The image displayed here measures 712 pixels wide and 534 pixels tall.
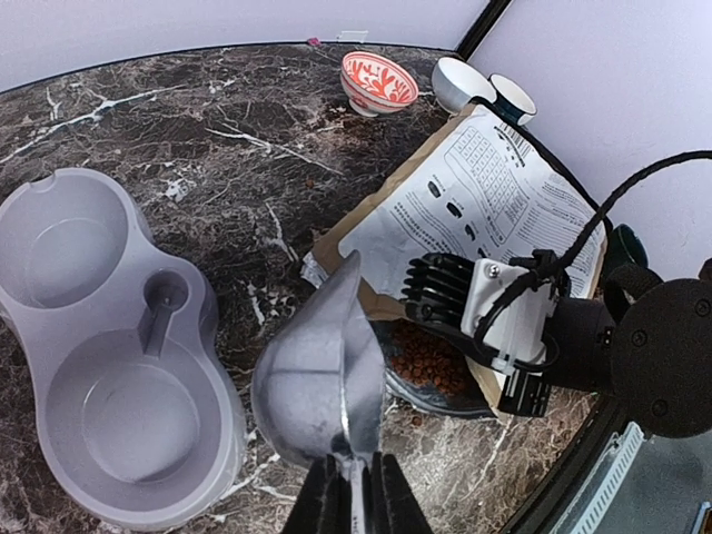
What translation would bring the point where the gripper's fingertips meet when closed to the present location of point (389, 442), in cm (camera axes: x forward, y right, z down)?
(21.9, 3.6, 9.9)

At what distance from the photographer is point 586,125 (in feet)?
2.201

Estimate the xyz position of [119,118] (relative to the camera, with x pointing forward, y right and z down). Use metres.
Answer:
(0.361, -0.259, -0.171)

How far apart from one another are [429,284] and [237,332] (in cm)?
19.7

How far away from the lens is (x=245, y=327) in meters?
0.315

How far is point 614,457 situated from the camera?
0.394m

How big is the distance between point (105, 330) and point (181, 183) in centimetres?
18.6

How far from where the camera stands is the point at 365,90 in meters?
0.442

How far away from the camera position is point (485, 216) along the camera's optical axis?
0.359 meters

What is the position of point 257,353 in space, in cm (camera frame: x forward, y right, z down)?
(30.9, -7.4, 7.1)

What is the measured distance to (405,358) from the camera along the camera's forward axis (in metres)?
0.347

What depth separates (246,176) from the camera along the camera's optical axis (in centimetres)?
38.8

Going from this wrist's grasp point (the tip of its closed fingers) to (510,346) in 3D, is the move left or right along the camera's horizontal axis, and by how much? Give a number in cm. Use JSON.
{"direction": "right", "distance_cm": 8.7}

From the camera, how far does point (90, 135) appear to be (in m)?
0.337

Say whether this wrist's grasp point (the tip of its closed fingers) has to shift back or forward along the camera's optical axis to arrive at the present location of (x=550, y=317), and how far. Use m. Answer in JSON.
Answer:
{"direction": "forward", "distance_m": 0.110}

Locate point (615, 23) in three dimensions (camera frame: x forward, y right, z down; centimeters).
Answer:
(52.5, 54.3, -49.3)

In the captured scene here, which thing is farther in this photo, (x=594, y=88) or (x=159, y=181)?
(x=594, y=88)

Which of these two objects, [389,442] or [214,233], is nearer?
[389,442]

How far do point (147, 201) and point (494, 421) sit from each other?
1.360 feet

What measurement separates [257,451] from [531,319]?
0.220 m

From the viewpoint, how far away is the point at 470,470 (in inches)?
12.75

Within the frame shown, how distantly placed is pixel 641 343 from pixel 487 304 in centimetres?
7.2

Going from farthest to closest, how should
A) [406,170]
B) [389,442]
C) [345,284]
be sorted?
[406,170] → [389,442] → [345,284]

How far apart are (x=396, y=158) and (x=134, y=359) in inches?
15.44

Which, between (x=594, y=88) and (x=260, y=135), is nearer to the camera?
(x=260, y=135)

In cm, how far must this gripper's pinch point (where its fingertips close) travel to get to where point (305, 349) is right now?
3.6

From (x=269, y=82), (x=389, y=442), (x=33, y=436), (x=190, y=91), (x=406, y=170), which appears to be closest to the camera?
(x=33, y=436)
